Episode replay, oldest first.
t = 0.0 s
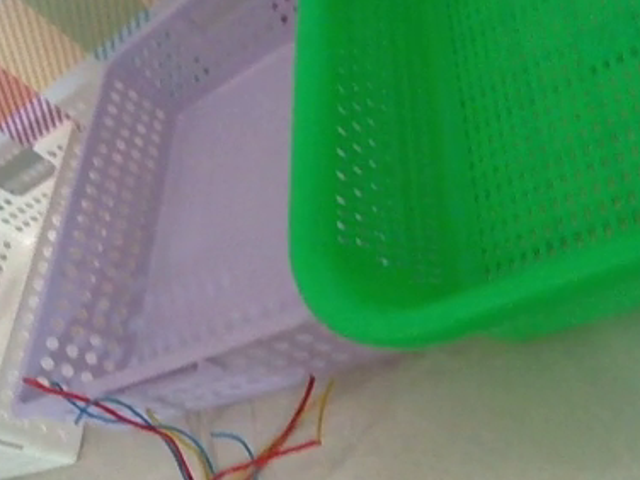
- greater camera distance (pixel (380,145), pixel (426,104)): pixel (426,104)
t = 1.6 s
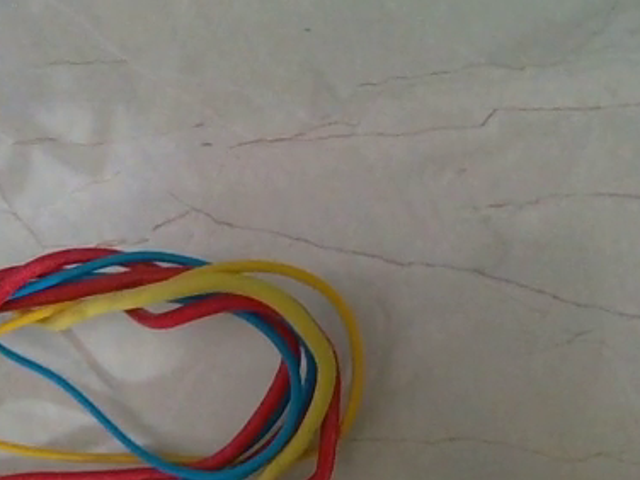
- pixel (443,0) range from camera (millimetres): 127
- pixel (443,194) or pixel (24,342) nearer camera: pixel (443,194)
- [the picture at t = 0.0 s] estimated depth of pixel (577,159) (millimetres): 331
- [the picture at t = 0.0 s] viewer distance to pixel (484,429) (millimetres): 299
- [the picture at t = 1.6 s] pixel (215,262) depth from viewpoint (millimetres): 135
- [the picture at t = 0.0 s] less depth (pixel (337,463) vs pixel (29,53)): pixel (337,463)
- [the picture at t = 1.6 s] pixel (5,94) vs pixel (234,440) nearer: pixel (234,440)
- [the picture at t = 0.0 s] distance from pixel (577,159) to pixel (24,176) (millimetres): 513
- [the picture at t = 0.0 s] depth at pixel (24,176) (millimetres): 639
